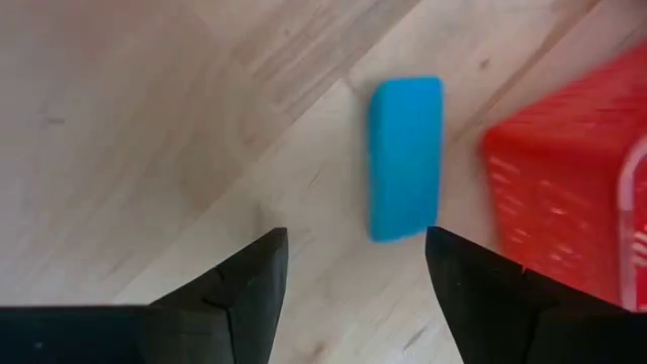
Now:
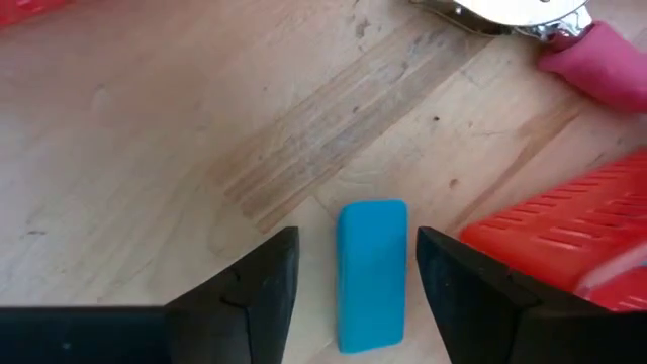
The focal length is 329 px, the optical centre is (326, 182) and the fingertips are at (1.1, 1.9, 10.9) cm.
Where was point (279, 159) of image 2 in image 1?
[306, 36]
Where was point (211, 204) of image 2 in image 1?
[239, 87]
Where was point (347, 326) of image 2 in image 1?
[378, 210]
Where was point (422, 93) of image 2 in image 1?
out of view
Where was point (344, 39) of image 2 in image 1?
out of view
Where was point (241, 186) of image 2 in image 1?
[269, 65]
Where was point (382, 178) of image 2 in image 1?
[414, 56]
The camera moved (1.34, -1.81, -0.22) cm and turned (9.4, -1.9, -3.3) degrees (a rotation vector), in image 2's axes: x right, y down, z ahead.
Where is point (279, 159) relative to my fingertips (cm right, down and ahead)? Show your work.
Match in image 1: (306, 36)
Lens distortion: small
With the camera's turn undone = (306, 36) rotated by (-9.4, 1.9, 3.3) degrees = (324, 96)
Shift in y = 96 - 159 = -63 px
Pixels from centre = 96 - 182 = -86 px
Depth = (focal length × move down - pixels from centre × move ahead) / shift = (329 × (-1.81) - (-86) × (-0.22)) / (-63) = (-595.49 - 18.92) / (-63) = -614.41 / (-63) = 9.8 cm
Right of the camera = (x - centre x) × depth / focal length = (279 - 326) × 9.8 / 329 = -1.4 cm
Down from the camera = (y - centre y) × depth / focal length = (159 - 182) × 9.8 / 329 = -0.7 cm
Offset = (right, down, depth) - fingertips = (-1.4, -0.7, 9.8) - (1.1, 1.9, 10.9) = (-2.5, -2.6, -1.1) cm
Is that point where the fingertips would close? no
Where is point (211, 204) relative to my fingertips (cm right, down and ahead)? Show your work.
Match in image 1: (239, 87)
Lens distortion: small
With the camera's turn undone = (239, 87) rotated by (-9.4, 1.9, 3.3) degrees = (257, 140)
Shift in y = 140 - 204 = -64 px
Pixels from centre = 140 - 182 = -42 px
Depth = (focal length × move down - pixels from centre × move ahead) / shift = (329 × (-1.81) - (-42) × (-0.22)) / (-64) = (-595.49 - 9.24) / (-64) = -604.73 / (-64) = 9.4 cm
Right of the camera = (x - centre x) × depth / focal length = (211 - 326) × 9.4 / 329 = -3.3 cm
Down from the camera = (y - centre y) × depth / focal length = (204 - 182) × 9.4 / 329 = 0.6 cm
Offset = (right, down, depth) - fingertips = (-3.3, 0.6, 9.4) - (1.1, 1.9, 10.9) = (-4.4, -1.3, -1.5) cm
Is that point where the fingertips would close? maybe
